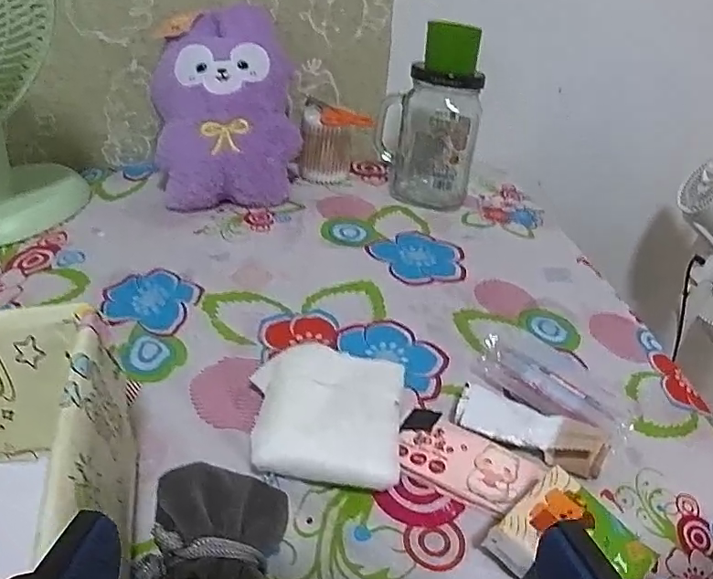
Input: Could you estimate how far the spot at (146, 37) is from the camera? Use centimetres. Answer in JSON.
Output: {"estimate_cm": 54.4}
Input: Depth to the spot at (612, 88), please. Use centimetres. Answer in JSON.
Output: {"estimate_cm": 67.1}
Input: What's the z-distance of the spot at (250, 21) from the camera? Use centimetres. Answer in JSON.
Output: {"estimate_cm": 52.9}
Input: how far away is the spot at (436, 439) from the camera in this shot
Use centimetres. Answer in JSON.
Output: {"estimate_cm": 28.8}
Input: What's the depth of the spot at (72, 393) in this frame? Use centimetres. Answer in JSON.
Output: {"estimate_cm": 17.0}
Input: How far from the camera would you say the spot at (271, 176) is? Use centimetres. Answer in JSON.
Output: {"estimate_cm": 51.8}
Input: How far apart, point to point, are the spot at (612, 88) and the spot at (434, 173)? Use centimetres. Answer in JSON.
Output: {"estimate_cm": 34.3}
